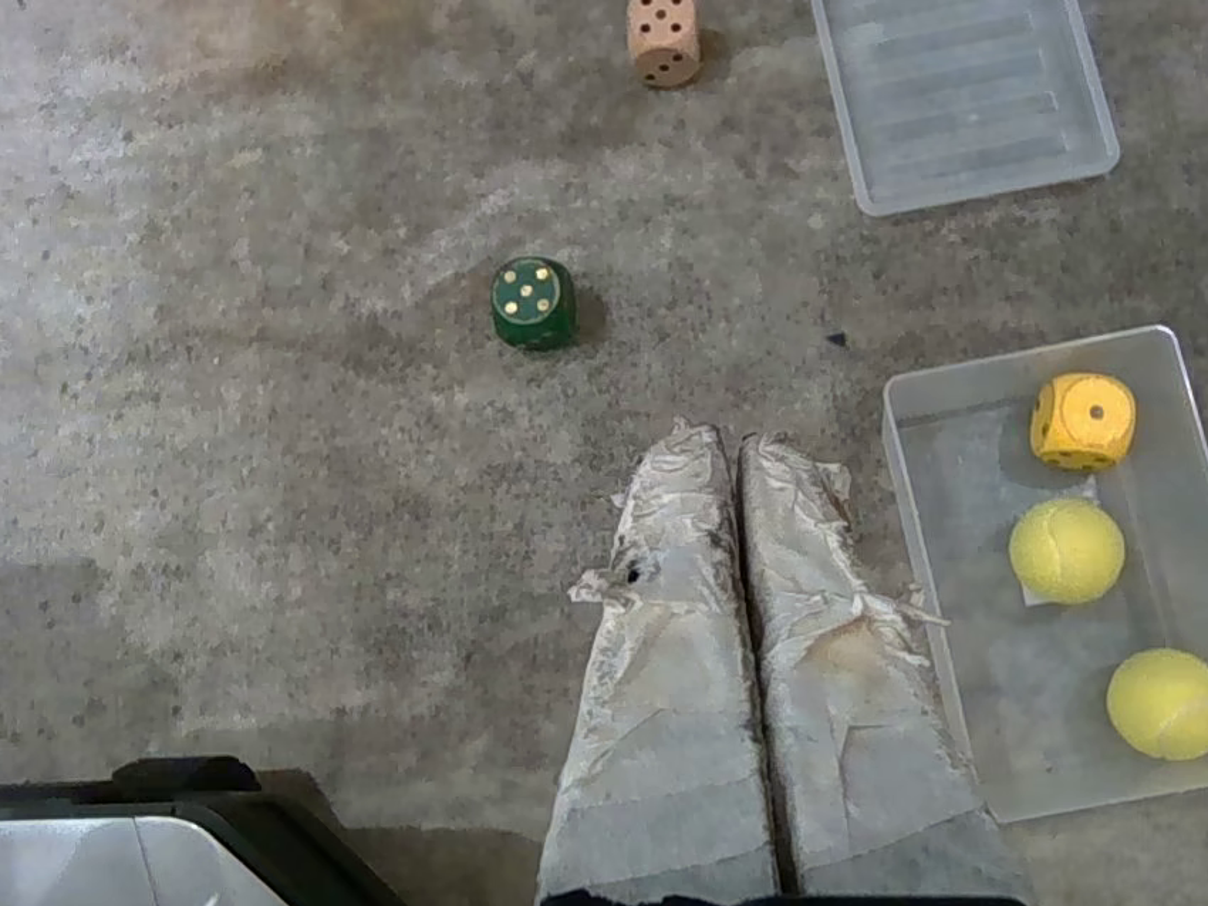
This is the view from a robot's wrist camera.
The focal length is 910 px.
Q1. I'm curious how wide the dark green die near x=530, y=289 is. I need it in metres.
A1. I'd put it at 0.056 metres.

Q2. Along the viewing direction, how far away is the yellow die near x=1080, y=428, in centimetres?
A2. It's 56.3 centimetres away.

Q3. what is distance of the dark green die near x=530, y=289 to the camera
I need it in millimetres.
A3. 611 millimetres or so.

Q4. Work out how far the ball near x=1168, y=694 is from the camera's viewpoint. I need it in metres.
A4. That's 0.528 metres.

